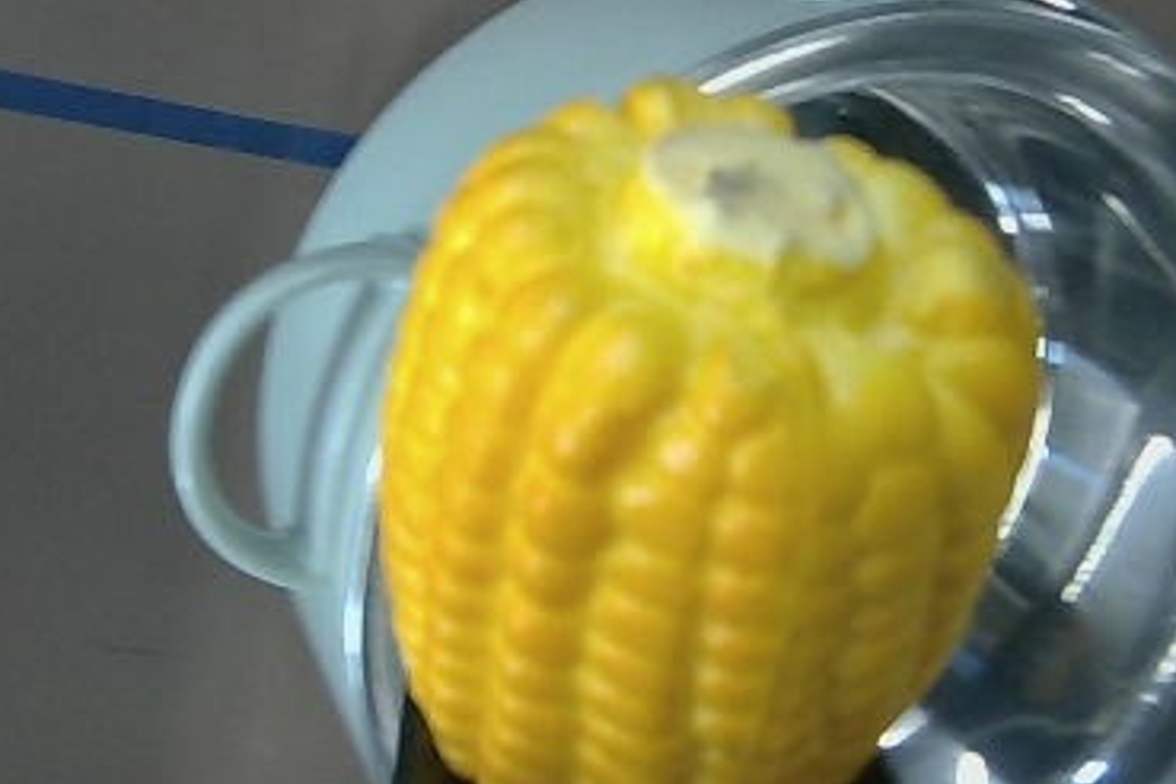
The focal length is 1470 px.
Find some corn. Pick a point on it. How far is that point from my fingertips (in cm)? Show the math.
Where the fingertips would meet: at (616, 738), depth ~ 16.0 cm
Corn: at (718, 371), depth ~ 10.2 cm
Ahead = object depth - fingertip depth = 10.2 - 16.0 = -5.8 cm
Right of the fingertips ~ 0.3 cm
Down from the fingertips ~ -4.7 cm
Straight-line distance = sqrt(ahead**2 + right**2 + down**2) = sqrt((-5.8)**2 + 0.3**2 + (-4.7)**2) = 7.5 cm
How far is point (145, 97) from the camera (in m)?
0.382
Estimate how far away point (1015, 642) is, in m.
0.407
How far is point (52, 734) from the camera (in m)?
0.412
